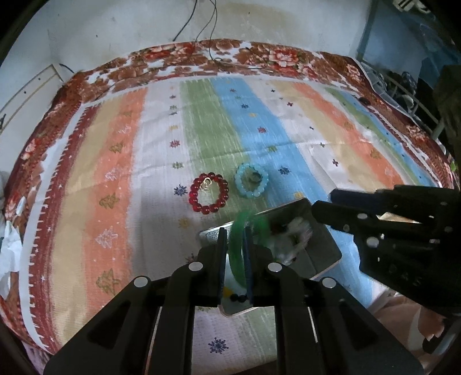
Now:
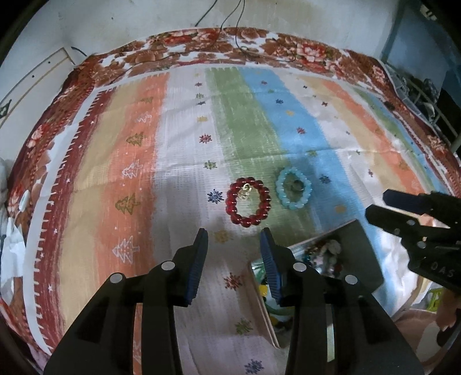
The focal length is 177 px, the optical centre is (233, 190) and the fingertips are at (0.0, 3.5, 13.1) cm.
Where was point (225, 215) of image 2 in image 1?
[188, 204]
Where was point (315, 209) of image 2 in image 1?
[272, 196]
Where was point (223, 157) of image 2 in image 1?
[189, 158]
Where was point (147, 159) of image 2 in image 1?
[126, 164]
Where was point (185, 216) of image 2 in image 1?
[154, 207]
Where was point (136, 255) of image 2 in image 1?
[114, 241]
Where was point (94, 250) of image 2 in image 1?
[81, 241]
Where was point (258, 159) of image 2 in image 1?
[219, 157]
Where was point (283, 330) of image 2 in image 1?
[237, 302]
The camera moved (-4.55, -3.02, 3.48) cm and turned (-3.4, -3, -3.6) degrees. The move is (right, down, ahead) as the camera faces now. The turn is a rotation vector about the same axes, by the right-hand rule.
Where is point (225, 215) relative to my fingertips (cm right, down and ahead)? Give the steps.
Same point in image 1: (188, 204)
Lens distortion: small
Without the rotation = (188, 204) rotated by (3.4, 3, 3.6) degrees = (197, 191)
Parallax in x = 197 - 225 = -28 px
Pixels from centre = 197 - 233 = -36 px
Depth = (focal length * move right - pixels from centre * move ahead) / parallax = (177 * (-4.55) - (-36) * 3.48) / (-28) = (-805.35 - (-125.28)) / (-28) = -680.07 / (-28) = 24.3 cm
Right of the camera = (x - centre x) * depth / focal length = (225 - 233) * 24.3 / 177 = -1.1 cm
Down from the camera = (y - centre y) * depth / focal length = (215 - 190) * 24.3 / 177 = 3.4 cm
From the fingertips = (right, down, depth) - fingertips = (-1.1, 3.4, 24.3) - (0.0, 3.5, 13.1) = (-1.1, -0.1, 11.2) cm
Between the fingers? no
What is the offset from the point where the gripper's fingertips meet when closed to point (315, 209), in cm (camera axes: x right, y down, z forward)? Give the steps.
Same point in image 1: (272, 196)
Lens distortion: too large to triangulate
Depth ~ 24.9 cm
Right of the camera ~ 12.4 cm
Down from the camera ~ 2.9 cm
From the fingertips = (right, down, depth) - fingertips = (12.4, 2.9, 24.9) - (0.0, 3.5, 13.1) = (12.4, -0.6, 11.8) cm
Between the fingers? no
